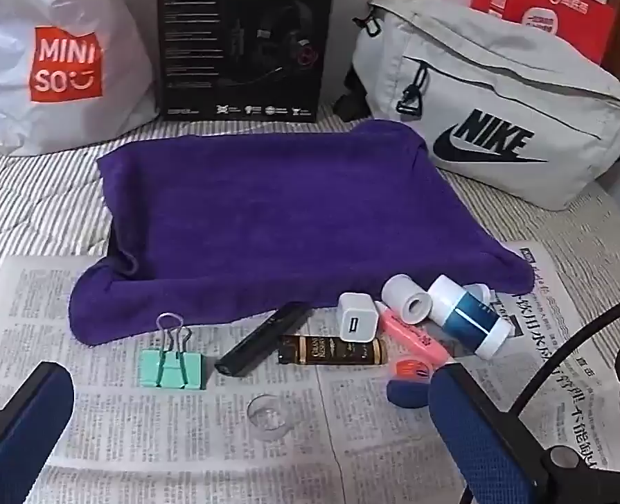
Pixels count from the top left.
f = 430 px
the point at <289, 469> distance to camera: 24 cm
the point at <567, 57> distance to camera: 42 cm
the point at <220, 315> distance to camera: 31 cm
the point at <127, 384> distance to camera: 27 cm
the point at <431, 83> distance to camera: 46 cm
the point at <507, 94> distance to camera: 44 cm
